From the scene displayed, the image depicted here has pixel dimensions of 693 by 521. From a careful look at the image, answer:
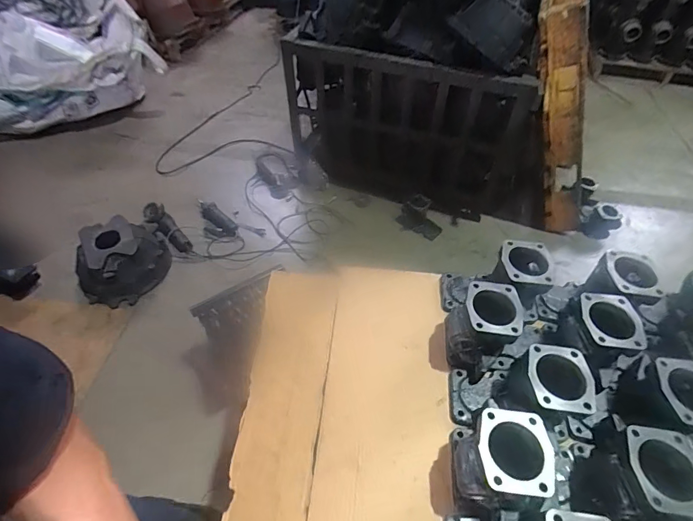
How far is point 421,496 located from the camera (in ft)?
1.88

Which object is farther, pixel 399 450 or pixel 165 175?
pixel 165 175

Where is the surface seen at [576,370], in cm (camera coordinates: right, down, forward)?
(35.6, 16.9, 59.0)

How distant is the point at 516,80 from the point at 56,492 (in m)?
1.55

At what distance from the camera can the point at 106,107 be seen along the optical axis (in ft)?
7.59

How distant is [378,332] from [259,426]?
0.27 metres

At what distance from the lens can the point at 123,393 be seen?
49.97 inches

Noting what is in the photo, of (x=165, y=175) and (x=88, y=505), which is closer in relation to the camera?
(x=88, y=505)

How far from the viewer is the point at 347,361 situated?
2.339 feet

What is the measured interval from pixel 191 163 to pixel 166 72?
63.6 centimetres

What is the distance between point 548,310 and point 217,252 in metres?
1.33

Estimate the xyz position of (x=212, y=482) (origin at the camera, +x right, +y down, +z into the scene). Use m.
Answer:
(-0.378, 0.626, 1.078)

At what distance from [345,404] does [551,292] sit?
1.577 feet

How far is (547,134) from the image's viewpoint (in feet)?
4.72

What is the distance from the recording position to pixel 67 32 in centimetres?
202.2

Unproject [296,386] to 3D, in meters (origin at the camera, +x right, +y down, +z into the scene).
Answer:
(-0.088, 0.224, 0.676)

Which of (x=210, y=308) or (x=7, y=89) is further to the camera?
(x=7, y=89)

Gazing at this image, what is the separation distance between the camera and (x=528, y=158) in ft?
5.51

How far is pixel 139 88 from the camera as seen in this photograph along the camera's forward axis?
2405 mm

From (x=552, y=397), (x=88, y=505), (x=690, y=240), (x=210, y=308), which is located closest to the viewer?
(x=88, y=505)

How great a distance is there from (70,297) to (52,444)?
160.8 cm

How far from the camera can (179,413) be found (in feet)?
4.07

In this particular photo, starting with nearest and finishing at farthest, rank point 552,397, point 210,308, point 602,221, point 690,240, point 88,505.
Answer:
point 88,505 → point 552,397 → point 210,308 → point 602,221 → point 690,240
